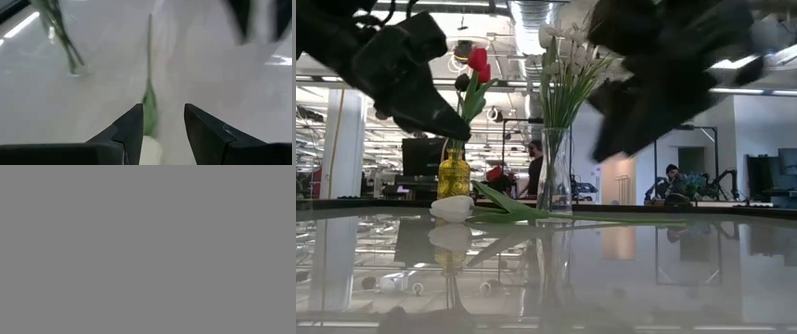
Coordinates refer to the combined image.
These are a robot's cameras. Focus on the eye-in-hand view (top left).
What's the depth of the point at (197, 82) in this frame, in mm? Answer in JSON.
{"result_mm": 250}
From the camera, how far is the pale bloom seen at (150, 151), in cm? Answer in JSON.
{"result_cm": 18.4}
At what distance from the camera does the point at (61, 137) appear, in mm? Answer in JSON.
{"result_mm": 193}
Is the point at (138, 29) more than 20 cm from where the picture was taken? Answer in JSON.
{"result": true}
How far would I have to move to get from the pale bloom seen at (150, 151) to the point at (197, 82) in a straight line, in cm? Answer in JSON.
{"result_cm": 12.9}
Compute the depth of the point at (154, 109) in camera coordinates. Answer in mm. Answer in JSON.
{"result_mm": 218}
